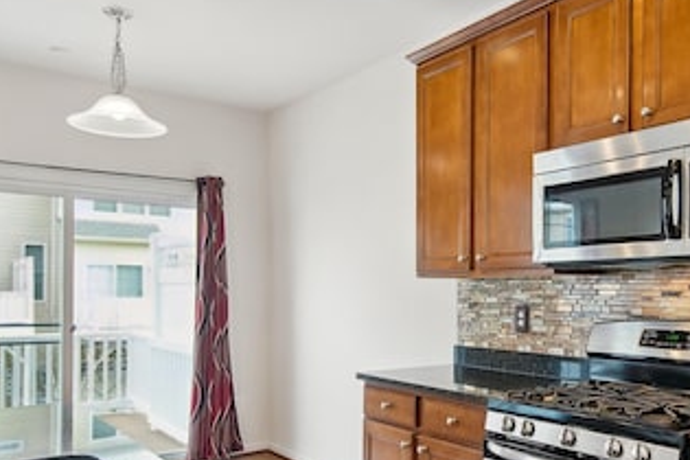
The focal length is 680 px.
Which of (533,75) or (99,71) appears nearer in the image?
(533,75)

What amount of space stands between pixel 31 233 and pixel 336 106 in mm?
2081

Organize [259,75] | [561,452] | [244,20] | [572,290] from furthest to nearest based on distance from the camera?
[259,75], [244,20], [572,290], [561,452]

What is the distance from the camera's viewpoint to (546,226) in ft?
8.01

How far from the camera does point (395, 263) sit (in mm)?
4017

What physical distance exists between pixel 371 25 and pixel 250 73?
3.88ft

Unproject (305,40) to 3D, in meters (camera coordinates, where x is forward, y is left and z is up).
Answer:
(3.98, 0.19, 1.04)

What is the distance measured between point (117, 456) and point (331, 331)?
3110 mm

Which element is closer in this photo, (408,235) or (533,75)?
(533,75)

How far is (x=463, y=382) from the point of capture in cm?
266

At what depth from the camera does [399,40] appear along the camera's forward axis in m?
3.90

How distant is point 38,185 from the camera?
4702 millimetres

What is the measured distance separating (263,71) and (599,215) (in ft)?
9.32

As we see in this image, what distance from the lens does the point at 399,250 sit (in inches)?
156

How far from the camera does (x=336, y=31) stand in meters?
3.82

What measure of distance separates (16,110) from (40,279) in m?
1.04

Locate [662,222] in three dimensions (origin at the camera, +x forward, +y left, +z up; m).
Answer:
(2.01, -1.00, 0.03)

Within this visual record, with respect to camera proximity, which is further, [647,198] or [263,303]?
[263,303]

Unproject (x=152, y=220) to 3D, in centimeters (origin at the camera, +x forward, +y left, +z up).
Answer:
(522, 133, 5)

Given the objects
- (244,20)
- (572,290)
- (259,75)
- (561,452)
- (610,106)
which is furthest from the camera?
(259,75)

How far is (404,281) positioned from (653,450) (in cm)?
235

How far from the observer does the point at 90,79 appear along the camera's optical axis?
4870 mm

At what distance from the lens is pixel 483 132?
2840 millimetres
